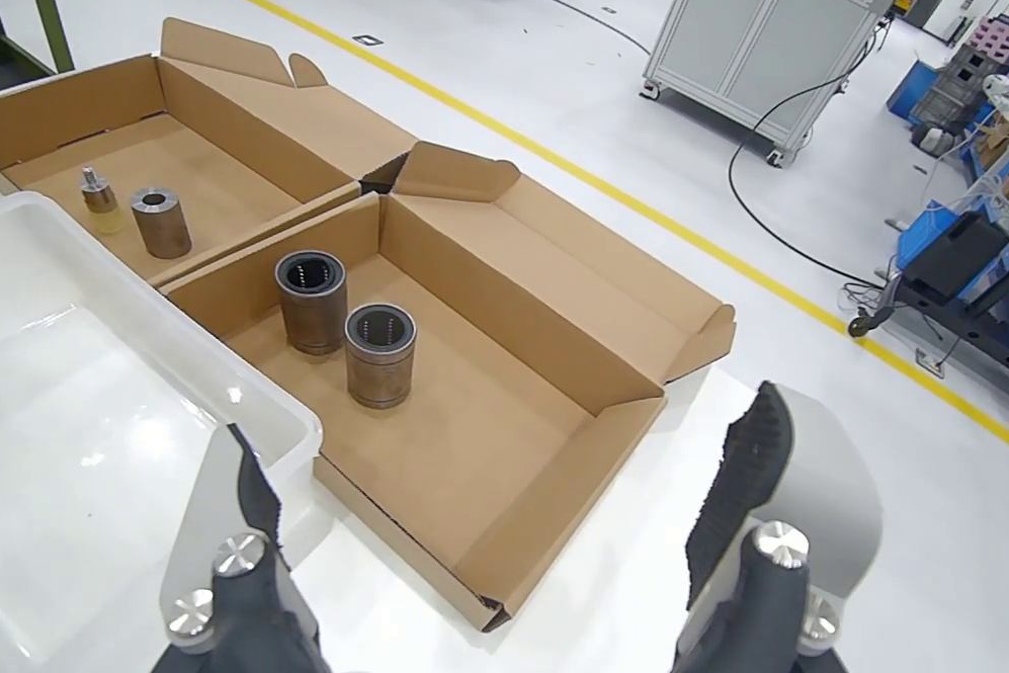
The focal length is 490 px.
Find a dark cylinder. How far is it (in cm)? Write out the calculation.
Pixel: (313, 278)
Endpoints: (308, 250), (315, 354)
Apparent size = √((315 − 308)² + (354 − 250)²) = 104 px
Real size ≈ 8.5 cm
Distance from the camera = focal length × real size ÷ apparent size = 490 × 8.5 ÷ 104 = 40.0 cm
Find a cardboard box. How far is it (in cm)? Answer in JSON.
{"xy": [556, 334], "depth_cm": 43.3}
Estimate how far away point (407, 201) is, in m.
0.465
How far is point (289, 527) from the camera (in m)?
0.330
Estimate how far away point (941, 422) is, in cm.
157.7
